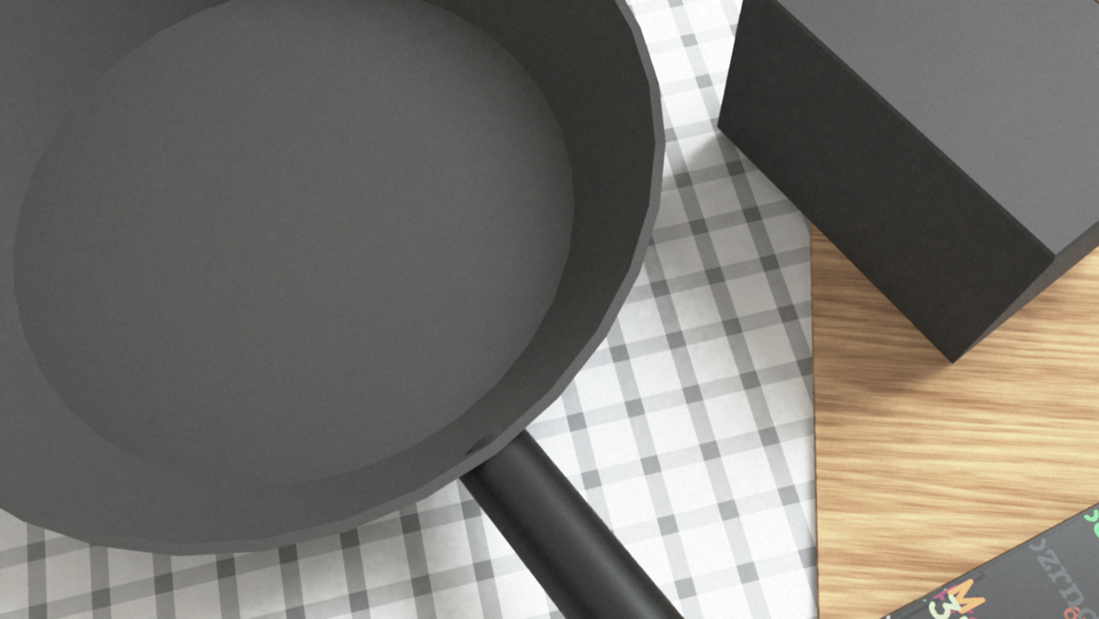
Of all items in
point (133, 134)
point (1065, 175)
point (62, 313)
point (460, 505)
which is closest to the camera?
point (1065, 175)

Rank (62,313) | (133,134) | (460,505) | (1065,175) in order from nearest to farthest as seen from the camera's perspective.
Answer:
(1065,175)
(460,505)
(62,313)
(133,134)

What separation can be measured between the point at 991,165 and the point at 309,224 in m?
0.20

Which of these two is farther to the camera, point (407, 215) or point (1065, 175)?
point (407, 215)

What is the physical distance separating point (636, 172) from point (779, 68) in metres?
0.05

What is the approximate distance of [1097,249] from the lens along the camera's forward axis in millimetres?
309

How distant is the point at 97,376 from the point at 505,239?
0.13 meters

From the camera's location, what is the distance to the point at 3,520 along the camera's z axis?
29.3 cm

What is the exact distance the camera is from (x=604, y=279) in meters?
0.28

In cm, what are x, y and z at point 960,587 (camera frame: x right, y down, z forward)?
(10.8, 7.3, 25.8)

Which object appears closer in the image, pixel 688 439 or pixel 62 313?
pixel 688 439

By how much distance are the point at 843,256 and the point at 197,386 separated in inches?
8.10

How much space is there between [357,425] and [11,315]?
4.68 inches

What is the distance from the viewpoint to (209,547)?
0.24 metres

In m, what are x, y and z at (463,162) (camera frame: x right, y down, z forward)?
(-0.029, -0.049, 0.330)

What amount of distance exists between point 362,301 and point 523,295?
51 mm

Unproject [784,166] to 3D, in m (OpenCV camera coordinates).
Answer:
(0.074, -0.045, 0.309)

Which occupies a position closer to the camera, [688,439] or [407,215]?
[688,439]

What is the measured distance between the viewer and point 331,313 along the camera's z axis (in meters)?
0.31

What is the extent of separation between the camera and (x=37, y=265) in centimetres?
32.1

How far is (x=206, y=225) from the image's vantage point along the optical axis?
324 mm

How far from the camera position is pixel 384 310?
30.9 centimetres

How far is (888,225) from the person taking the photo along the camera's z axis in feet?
0.92
